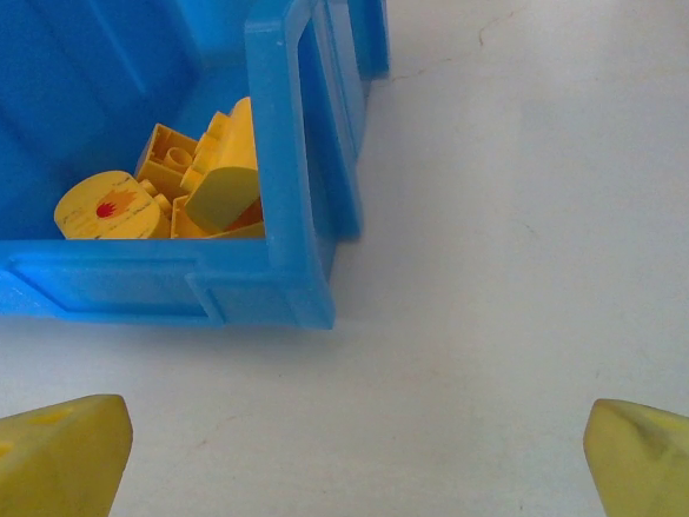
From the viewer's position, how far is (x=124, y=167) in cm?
25.6

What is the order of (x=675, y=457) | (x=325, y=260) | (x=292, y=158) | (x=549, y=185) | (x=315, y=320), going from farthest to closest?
(x=549, y=185) > (x=325, y=260) > (x=315, y=320) > (x=292, y=158) > (x=675, y=457)

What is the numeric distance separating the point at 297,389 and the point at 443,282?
0.236 ft

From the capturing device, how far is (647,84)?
244 millimetres

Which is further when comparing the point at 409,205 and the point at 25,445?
the point at 409,205

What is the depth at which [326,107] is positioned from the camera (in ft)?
0.51

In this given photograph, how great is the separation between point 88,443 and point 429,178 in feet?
0.61

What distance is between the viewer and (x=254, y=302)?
15.0 centimetres

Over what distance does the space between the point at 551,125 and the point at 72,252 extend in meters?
0.23

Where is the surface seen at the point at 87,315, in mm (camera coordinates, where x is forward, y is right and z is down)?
(178, -98, 22)

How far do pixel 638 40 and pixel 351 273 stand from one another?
0.761ft

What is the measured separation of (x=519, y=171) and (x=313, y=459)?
159mm

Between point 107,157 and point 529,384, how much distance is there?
22.9 cm

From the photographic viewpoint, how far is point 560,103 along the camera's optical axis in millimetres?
247

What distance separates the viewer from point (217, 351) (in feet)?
0.62

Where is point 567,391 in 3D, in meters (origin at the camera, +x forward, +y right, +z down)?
(0.153, 0.075, 0.045)

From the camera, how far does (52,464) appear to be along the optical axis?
73 millimetres

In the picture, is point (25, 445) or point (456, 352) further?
point (456, 352)

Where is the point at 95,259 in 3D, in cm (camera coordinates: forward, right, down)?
(15.4, -8.3, 0.0)

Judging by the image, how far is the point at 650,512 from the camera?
75 mm

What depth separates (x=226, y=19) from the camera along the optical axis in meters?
0.30

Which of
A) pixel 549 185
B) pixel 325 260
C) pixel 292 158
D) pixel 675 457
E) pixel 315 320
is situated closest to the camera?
pixel 675 457

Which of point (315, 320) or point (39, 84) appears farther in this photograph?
point (39, 84)
